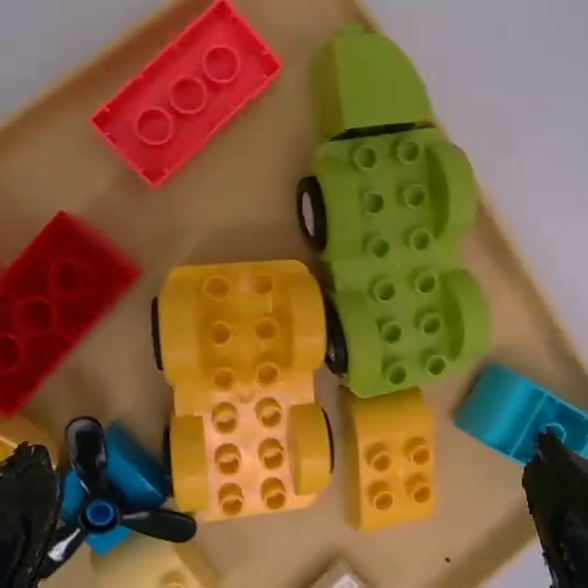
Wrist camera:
Q: how far are the fingertips from the green block at (368,82)? Measure in millimeters. No need to be exact.

132 millimetres

Robot, how far forward along the gripper's axis is the blue block at (507,409) from your fingertips? Measure in millimeters. No need to be exact.

88 millimetres

Does the yellow block at (387,428) lie left or right of the jaws?

right

sideways move needed to align with the blue block at (507,409)? Measure in millimeters. No need to be exact.

94 millimetres to the right

